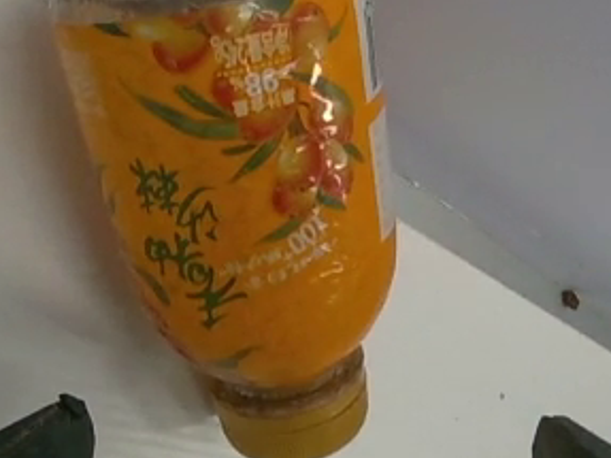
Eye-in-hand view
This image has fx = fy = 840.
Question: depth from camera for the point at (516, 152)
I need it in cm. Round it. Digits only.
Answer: 25

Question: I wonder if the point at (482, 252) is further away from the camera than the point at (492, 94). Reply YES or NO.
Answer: YES.

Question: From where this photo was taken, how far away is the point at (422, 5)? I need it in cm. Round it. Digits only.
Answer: 20

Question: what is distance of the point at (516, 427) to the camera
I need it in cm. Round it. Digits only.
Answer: 33

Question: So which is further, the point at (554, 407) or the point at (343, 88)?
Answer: point at (554, 407)

